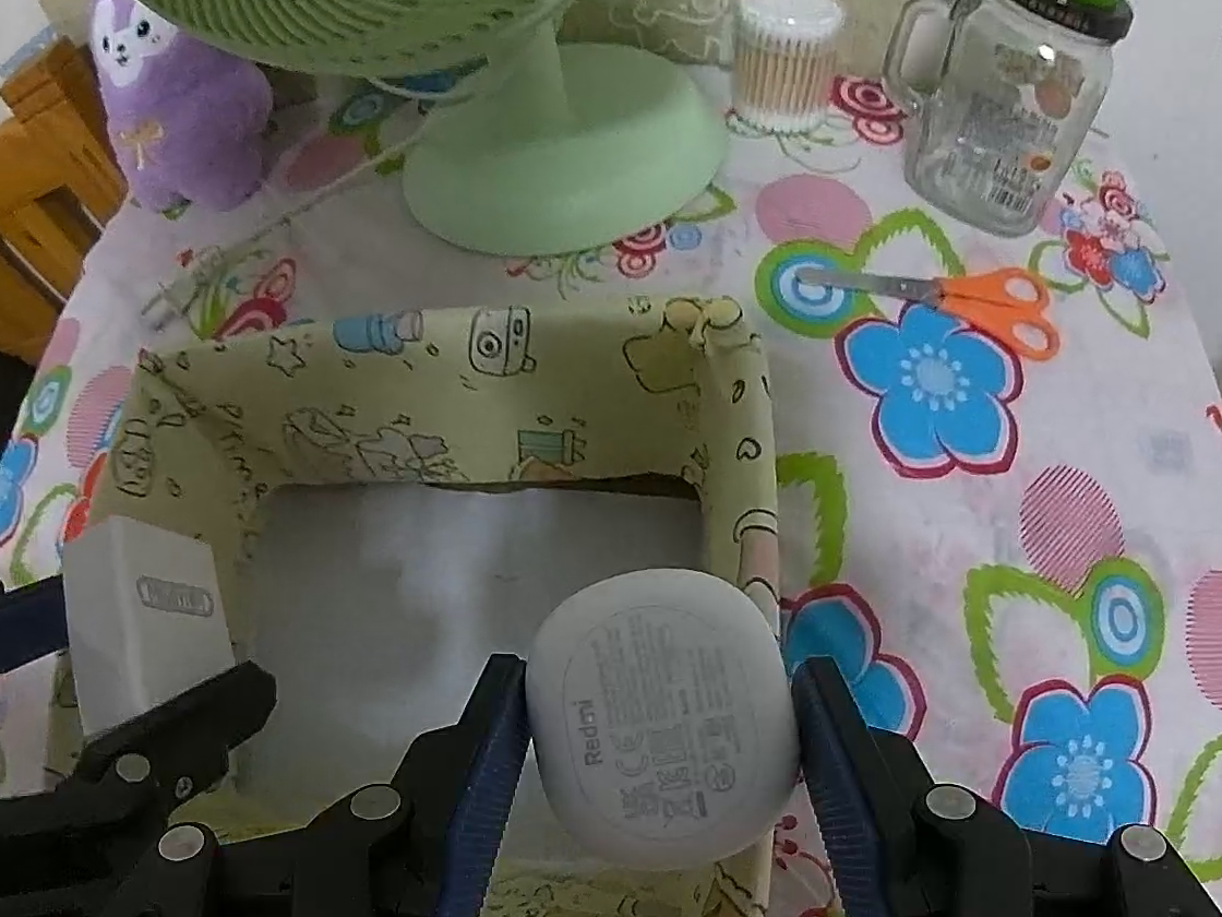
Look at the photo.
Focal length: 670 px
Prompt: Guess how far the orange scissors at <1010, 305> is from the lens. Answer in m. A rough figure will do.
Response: 0.28

